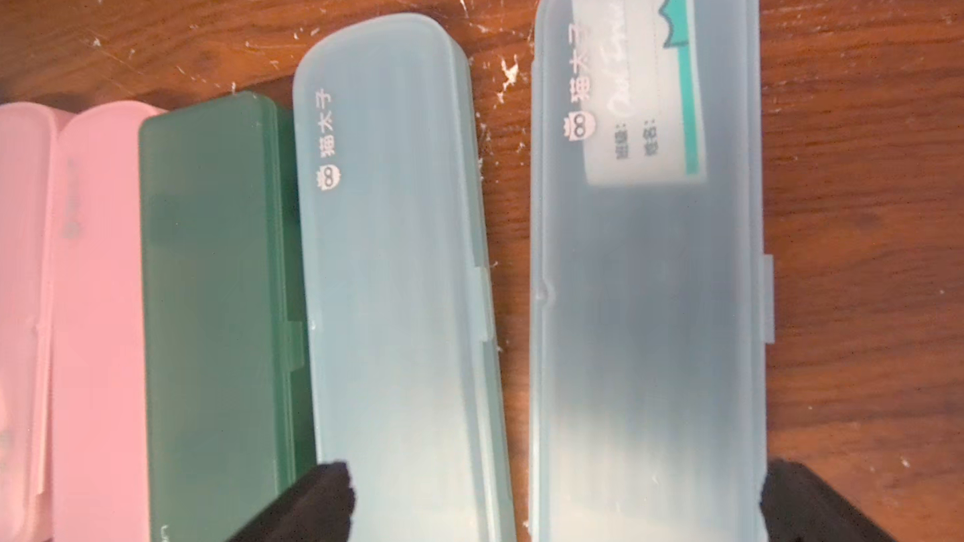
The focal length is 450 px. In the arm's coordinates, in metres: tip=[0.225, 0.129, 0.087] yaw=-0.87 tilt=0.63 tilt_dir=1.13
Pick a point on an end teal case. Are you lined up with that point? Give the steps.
End teal case: at (647, 284)
Going straight down, the gripper lands at: (592, 413)
Offset right in the picture ≈ 0.020 m
Offset up in the picture ≈ 0.041 m
Picture right, in the arm's axes = (cos(yaw), sin(yaw)) = (cos(-0.87), sin(-0.87)) = (0.645, -0.764)
Picture up, in the arm's axes = (-sin(yaw), cos(yaw)) = (0.764, 0.645)
Move = offset right × picture right + offset up × picture up = 0.020 × (0.645, -0.764) + 0.041 × (0.764, 0.645) = (0.044, 0.011) m
New position = tip + move = (0.225, 0.129) + (0.044, 0.011) = (0.269, 0.140) m
Length of the move = √(0.044² + 0.011²) = 0.045 m
Lined up (within 0.02 m)? 0.045 ≥ 0.02, so no
